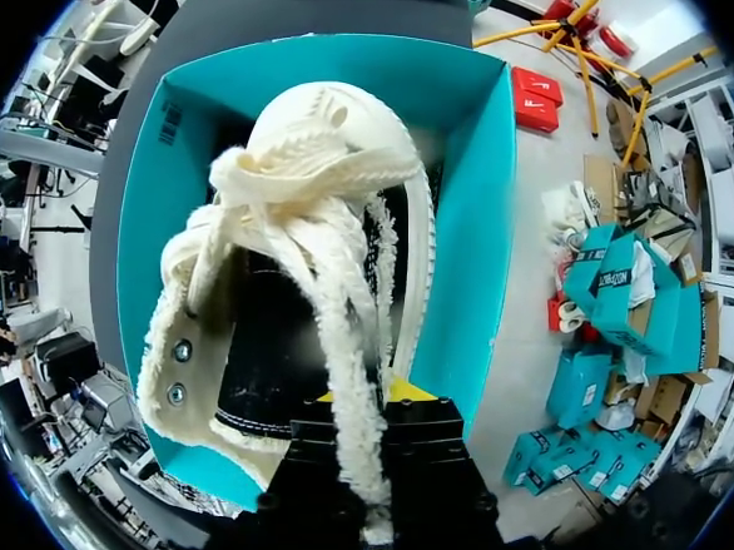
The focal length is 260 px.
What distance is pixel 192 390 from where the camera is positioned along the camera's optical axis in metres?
0.08

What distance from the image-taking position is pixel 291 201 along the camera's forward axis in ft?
0.26

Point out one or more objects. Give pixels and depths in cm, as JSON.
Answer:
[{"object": "shoebox", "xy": [477, 233], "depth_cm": 17.0}]

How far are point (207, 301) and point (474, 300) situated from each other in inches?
6.08

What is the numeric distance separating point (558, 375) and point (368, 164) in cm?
145.9

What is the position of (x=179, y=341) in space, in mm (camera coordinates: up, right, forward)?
(-25, -73, 81)

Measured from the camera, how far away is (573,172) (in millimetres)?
955

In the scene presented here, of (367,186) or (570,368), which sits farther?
(570,368)

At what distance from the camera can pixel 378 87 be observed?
0.19m

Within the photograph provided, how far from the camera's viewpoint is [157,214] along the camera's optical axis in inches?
6.83

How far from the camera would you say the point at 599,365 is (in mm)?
804

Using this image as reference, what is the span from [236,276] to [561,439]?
1751 millimetres

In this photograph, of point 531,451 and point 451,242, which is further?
point 531,451

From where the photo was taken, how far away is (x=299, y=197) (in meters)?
0.08

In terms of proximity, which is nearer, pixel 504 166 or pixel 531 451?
pixel 504 166

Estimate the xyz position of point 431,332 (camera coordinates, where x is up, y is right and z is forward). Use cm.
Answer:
(-5.2, 5.8, 22.9)

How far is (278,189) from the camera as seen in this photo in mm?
76

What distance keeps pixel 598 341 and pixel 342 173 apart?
1.40 m
